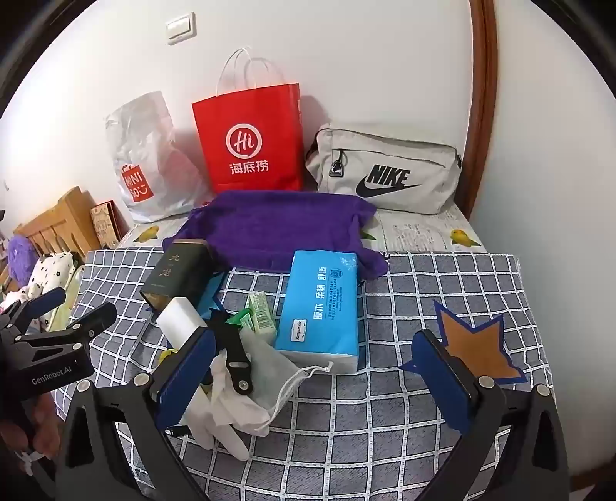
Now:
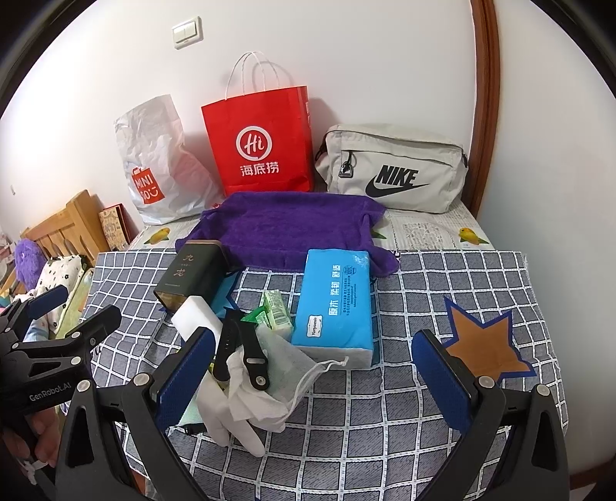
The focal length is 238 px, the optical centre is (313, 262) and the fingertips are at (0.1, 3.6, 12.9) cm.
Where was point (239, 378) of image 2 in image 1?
[222, 382]
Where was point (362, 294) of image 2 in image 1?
[348, 298]
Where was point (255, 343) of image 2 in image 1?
[238, 347]
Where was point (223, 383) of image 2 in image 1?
[206, 387]
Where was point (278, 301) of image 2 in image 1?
[262, 303]
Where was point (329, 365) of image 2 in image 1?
[312, 371]
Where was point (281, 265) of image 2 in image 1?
[267, 266]
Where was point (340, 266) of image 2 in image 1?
[326, 268]
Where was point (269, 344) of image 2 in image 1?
[253, 348]
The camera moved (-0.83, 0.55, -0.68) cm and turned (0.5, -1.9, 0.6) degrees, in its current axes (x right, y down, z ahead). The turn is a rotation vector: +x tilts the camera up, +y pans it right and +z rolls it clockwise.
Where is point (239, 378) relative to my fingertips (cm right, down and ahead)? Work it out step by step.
Same point in image 1: (222, 382)
Lens distortion: too large to triangulate
Estimated depth ≈ 20.7 cm
Right of the camera ≈ -7.3 cm
Down from the camera ≈ 11.5 cm
From the fingertips = (right, down, depth) − fingertips = (-7.3, 11.5, 20.7) − (0.1, 3.6, 12.9) = (-7.4, 7.9, 7.8) cm
Between the fingers? no
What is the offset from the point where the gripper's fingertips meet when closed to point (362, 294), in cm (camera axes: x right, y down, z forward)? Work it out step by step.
Same point in image 1: (348, 298)
Lens distortion: small
Without the rotation = (348, 298) rotated by (-0.5, 1.9, -0.6) degrees = (357, 300)
Disparity in y = 300 − 294 = 6 px, too small to triangulate
Estimated depth ≈ 27.6 cm
Right of the camera ≈ 5.9 cm
Down from the camera ≈ 3.8 cm
From the fingertips = (right, down, depth) − fingertips = (5.9, 3.8, 27.6) − (0.1, 3.6, 12.9) = (5.8, 0.2, 14.7) cm
Between the fingers? no
